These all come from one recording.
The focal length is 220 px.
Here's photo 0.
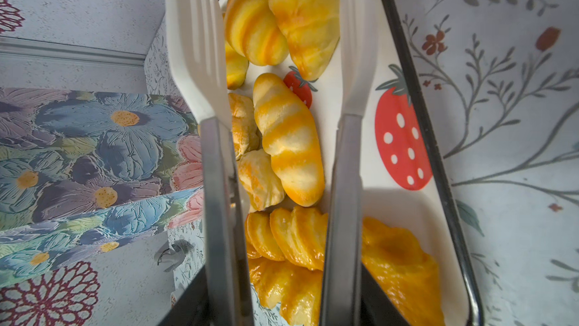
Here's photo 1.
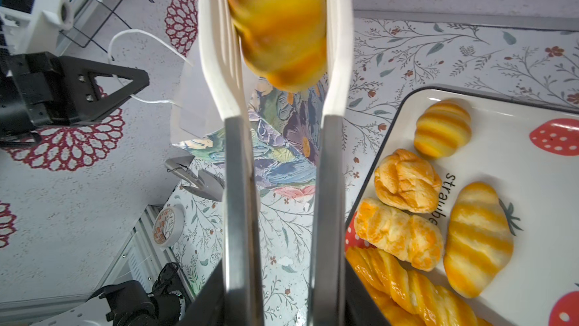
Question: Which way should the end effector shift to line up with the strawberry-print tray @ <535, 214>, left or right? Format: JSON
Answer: {"value": "right"}

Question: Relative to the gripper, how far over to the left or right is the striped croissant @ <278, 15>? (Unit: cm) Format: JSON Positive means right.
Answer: {"right_cm": -0.1}

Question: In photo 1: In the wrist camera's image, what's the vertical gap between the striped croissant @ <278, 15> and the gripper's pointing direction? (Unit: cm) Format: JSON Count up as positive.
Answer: {"up_cm": 8.7}

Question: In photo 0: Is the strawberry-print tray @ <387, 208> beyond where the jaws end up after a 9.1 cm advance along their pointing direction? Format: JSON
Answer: {"value": false}

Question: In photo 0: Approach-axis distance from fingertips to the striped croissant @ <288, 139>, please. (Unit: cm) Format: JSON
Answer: {"value_cm": 11.0}

